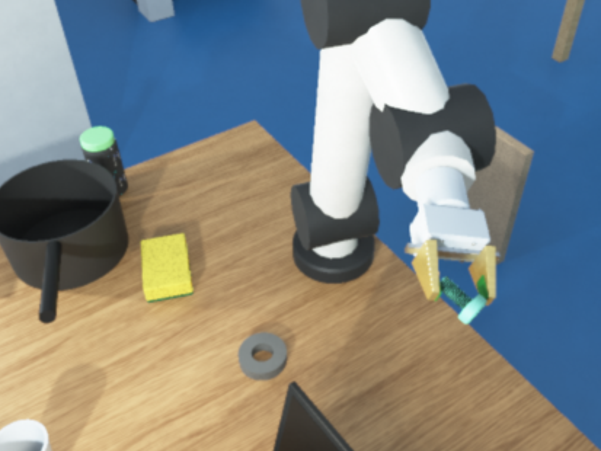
Question: From the camera, how far is the spot at pixel (102, 146)?
[A] 1141 millimeters [B] 4903 millimeters [C] 2365 millimeters [D] 550 millimeters
Answer: A

Question: How far does the sponge seen at (166, 268) lie from the point of view of this shot?
[A] 2191 millimeters [B] 1053 millimeters
Answer: B

Question: The spot at pixel (154, 127) and the spot at pixel (95, 307): which of them is farther from the lens?
[A] the spot at pixel (154, 127) [B] the spot at pixel (95, 307)
Answer: A

